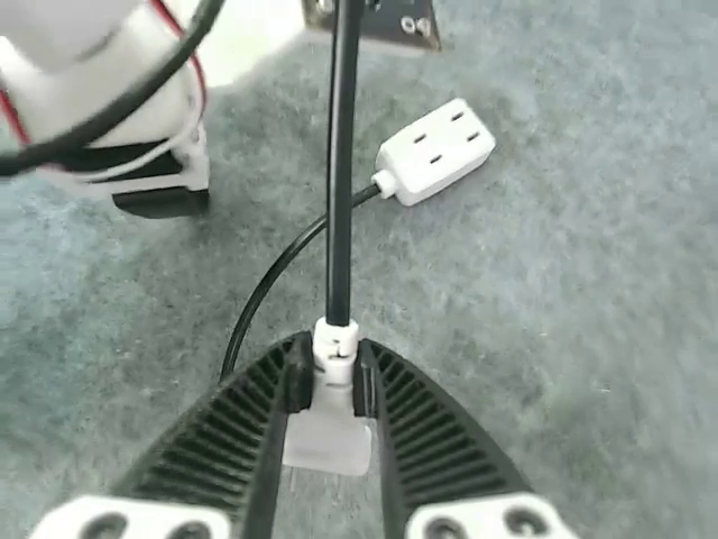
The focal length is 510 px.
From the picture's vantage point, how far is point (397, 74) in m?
0.254

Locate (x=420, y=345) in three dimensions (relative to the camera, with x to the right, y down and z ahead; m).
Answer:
(0.030, 0.037, 0.230)

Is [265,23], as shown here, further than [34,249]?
Yes

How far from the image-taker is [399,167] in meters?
0.221

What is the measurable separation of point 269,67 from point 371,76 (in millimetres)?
50

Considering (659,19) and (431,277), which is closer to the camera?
(431,277)

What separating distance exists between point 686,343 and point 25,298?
0.301 metres

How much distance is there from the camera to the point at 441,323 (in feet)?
0.764

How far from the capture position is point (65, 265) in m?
0.223

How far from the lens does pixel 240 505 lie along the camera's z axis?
78 mm

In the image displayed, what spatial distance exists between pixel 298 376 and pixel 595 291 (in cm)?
18.3

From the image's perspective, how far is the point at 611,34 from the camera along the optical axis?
0.271 m

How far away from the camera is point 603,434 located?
23.2cm

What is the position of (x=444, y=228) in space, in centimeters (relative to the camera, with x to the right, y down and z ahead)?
(4.3, -1.7, 24.1)

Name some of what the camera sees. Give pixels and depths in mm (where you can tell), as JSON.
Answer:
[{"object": "white outlet socket", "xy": [435, 152], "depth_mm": 224}, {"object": "white two-prong plug", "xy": [324, 431]}]

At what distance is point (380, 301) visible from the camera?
232 millimetres

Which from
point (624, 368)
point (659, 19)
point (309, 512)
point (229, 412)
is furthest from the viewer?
point (659, 19)

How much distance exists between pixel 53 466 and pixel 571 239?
0.250m
